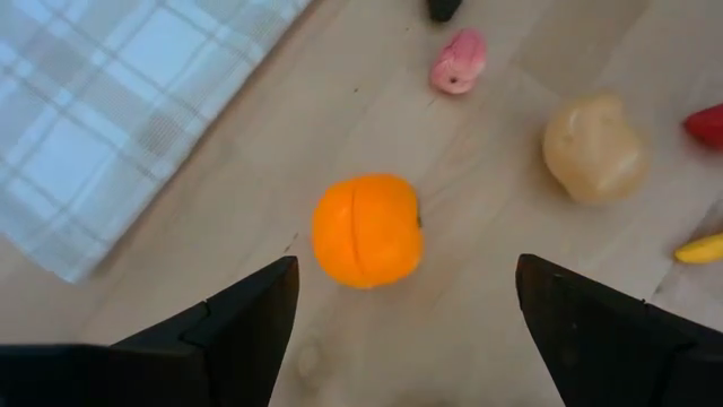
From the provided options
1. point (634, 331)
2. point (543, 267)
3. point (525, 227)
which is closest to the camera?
point (634, 331)

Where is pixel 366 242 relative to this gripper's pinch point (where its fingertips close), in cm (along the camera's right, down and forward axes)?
(-0.9, -0.5, 3.9)

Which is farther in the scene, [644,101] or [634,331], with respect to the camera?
[644,101]

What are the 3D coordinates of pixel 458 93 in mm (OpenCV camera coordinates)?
(51, -62, 198)

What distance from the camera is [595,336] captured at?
73 millimetres

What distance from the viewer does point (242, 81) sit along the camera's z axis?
0.647 ft

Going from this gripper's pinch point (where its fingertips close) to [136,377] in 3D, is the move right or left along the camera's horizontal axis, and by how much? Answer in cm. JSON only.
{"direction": "left", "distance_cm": 4.2}

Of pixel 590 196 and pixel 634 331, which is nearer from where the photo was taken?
pixel 634 331

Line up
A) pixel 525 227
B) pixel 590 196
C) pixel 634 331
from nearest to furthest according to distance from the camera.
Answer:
pixel 634 331
pixel 590 196
pixel 525 227

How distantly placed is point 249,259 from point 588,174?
175 mm

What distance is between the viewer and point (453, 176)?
0.201 metres

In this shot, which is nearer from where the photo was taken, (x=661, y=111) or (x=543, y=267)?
(x=543, y=267)

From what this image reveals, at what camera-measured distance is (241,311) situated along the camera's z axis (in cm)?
8.2

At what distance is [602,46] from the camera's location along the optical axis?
0.690 feet

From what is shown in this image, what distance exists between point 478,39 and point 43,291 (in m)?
0.259

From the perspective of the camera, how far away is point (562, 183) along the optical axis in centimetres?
18.9

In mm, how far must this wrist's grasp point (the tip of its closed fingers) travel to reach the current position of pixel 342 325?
96

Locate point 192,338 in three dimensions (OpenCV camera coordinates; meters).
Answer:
(-0.031, 0.023, 0.065)

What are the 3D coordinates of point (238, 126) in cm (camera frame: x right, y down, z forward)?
(-6.8, -4.4, 19.8)

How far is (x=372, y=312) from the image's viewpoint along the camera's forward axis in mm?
193

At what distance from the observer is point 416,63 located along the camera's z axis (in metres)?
0.205

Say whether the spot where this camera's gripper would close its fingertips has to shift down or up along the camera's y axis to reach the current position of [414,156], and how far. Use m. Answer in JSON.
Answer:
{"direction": "up", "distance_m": 0.047}

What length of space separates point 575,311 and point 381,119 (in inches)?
5.76

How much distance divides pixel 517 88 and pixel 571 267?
0.104m

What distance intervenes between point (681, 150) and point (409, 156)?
0.158 meters

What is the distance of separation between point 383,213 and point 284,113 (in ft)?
0.292

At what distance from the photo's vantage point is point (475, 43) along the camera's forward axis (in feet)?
0.605
